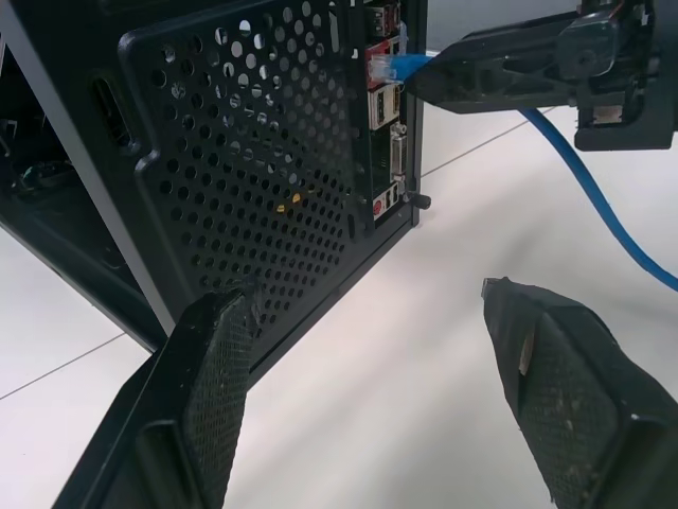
| d(the surface at (1, 382), the surface at (163, 440)) | 25 cm |
| d(the surface at (184, 71), the surface at (581, 406)) | 14 cm |
| d(the surface at (415, 183), the surface at (95, 162)) | 21 cm |
| which nearer the surface at (415, 183) or the surface at (184, 71) | the surface at (184, 71) |
| the surface at (1, 382) depth beyond the surface at (163, 440) | 18 cm |
| more remote of the surface at (634, 136) and the surface at (581, 406) | the surface at (634, 136) |
| the surface at (95, 162) distance to camera | 12 cm |
